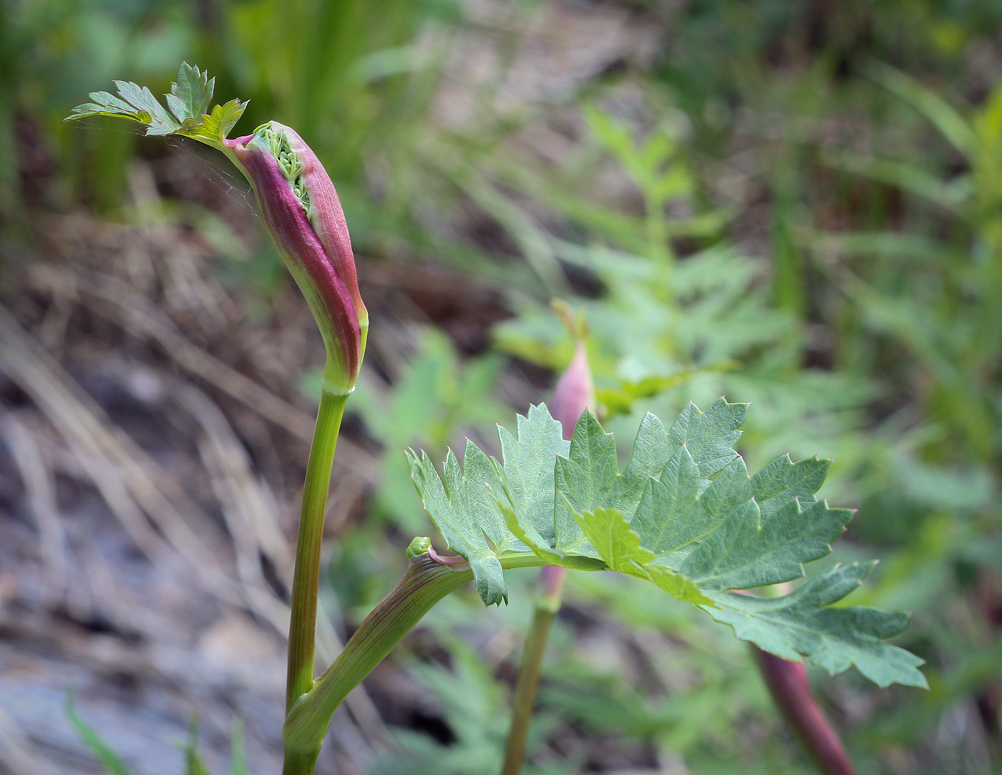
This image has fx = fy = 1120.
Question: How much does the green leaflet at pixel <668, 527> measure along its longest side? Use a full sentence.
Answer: Based on the photo, the length of the green leaflet at pixel <668, 527> is estimated at 0.078 m.

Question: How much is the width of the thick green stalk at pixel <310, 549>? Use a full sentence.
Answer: Measured across, the thick green stalk at pixel <310, 549> comes to 0.003 m.

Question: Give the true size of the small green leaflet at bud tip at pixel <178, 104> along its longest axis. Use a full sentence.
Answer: At full length, the small green leaflet at bud tip at pixel <178, 104> measures close to 0.023 m.

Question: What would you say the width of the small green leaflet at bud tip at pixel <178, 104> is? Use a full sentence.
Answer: Width-wise, the small green leaflet at bud tip at pixel <178, 104> comes in at 0.010 m.

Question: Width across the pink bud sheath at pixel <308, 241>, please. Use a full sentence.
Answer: The span of the pink bud sheath at pixel <308, 241> from edge to edge is 0.010 m.

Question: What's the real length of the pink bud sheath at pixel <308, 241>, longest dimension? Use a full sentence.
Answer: Judging from the image, the pink bud sheath at pixel <308, 241> is about 0.040 m long.

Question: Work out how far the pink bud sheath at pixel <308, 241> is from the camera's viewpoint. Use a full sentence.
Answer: The pink bud sheath at pixel <308, 241> sits 0.160 m from the camera.

